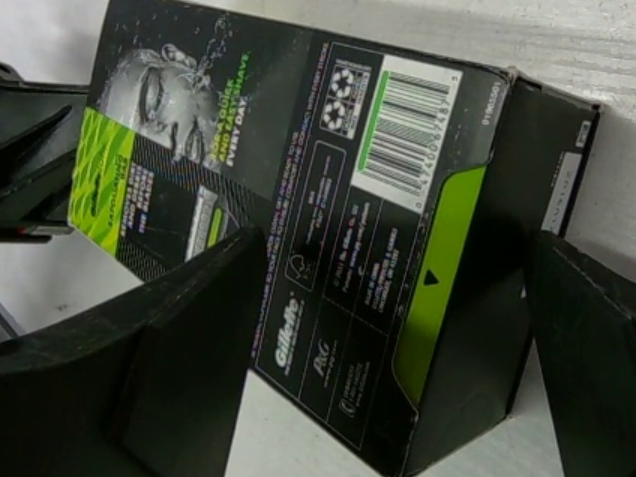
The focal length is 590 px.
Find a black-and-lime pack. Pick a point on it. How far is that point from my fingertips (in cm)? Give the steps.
Where the fingertips would meet: at (382, 233), depth ≈ 14.9 cm
Black-and-lime pack: at (399, 171), depth ≈ 13.3 cm
Ahead = object depth - fingertip depth = 13.3 - 14.9 = -1.6 cm
Right of the fingertips ≈ 0.4 cm
Down from the fingertips ≈ -1.6 cm
Straight-line distance = √(ahead² + right² + down²) = √((-1.6)² + 0.4² + (-1.6)²) = 2.3 cm
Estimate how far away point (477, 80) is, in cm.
12.3
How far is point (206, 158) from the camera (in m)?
0.18
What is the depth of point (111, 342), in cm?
7.5
